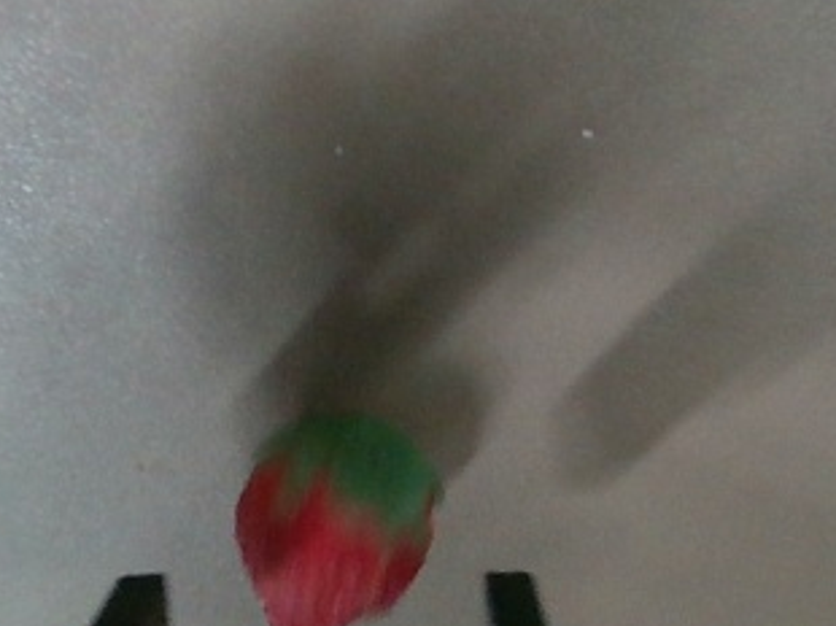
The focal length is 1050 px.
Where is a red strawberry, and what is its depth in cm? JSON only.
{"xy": [338, 503], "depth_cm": 17.0}
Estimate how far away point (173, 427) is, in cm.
18.8
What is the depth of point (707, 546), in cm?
19.7
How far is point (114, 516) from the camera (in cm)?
19.7
